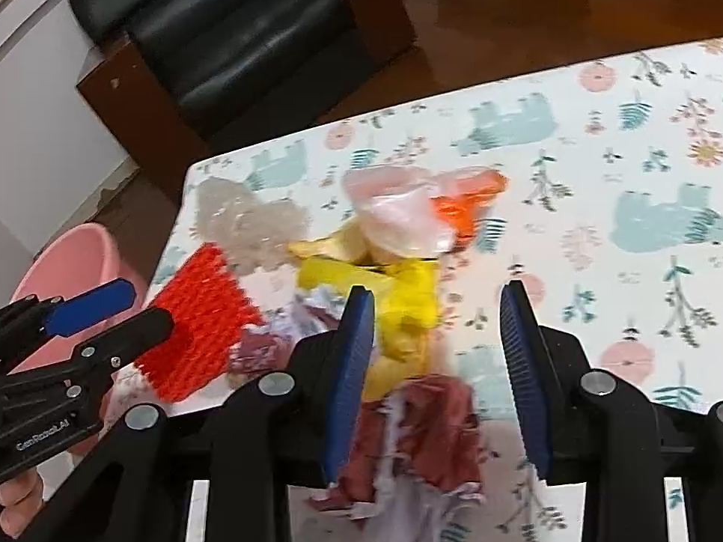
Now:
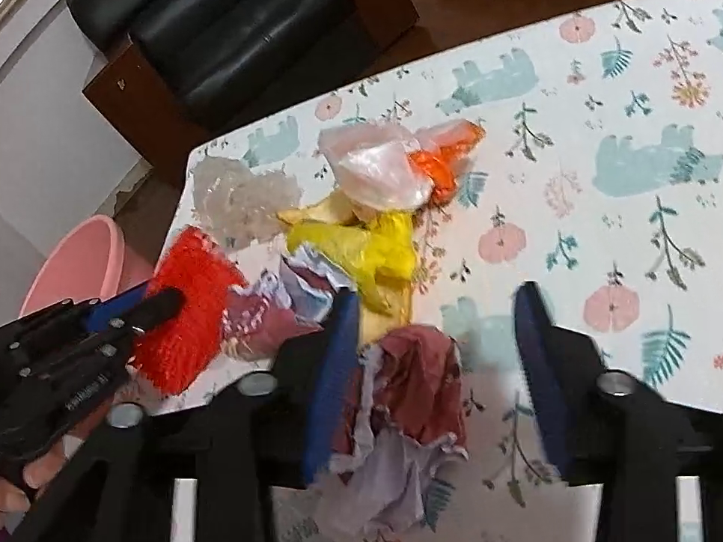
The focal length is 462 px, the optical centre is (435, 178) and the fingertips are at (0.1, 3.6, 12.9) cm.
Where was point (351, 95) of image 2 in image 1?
[363, 126]
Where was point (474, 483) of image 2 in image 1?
[488, 528]
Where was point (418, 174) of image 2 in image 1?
[441, 220]
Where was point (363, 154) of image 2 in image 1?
[388, 199]
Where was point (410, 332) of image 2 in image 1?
[432, 382]
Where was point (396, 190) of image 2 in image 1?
[419, 237]
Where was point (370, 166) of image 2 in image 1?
[395, 212]
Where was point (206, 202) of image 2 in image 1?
[212, 225]
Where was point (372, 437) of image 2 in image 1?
[392, 484]
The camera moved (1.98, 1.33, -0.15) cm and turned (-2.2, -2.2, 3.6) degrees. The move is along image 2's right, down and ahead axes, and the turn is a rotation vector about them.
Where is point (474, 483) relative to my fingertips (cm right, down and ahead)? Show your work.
Same point in image 1: (488, 528)
Lens distortion: too large to triangulate
Estimated depth ~ 14.7 cm
Right of the camera ~ 1.5 cm
Down from the camera ~ 11.6 cm
Offset = (right, down, depth) - fingertips = (1.5, 11.6, 14.7) - (0.1, 3.6, 12.9) = (1.4, 8.0, 1.8) cm
Between the fingers? no
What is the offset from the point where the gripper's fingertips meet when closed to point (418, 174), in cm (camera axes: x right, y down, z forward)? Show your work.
Same point in image 1: (441, 220)
Lens distortion: small
Corrected for the turn = (441, 220) rotated by (2.2, 2.2, -3.6) degrees = (461, 201)
Disparity in x = 461 - 418 = 43 px
Pixels from centre = 461 - 435 = 26 px
Depth = (focal length * move right - pixels from centre * move ahead) / disparity = (462 * 1.98 - 26 * (-0.15)) / 43 = (914.76 - (-3.9)) / 43 = 918.66 / 43 = 21.4 cm
Right of the camera = (x - centre x) * depth / focal length = (418 - 435) * 21.4 / 462 = -0.8 cm
Down from the camera = (y - centre y) * depth / focal length = (174 - 178) * 21.4 / 462 = -0.2 cm
Offset = (right, down, depth) - fingertips = (-0.8, -0.2, 21.4) - (0.1, 3.6, 12.9) = (-0.9, -3.8, 8.5) cm
Between the fingers? no
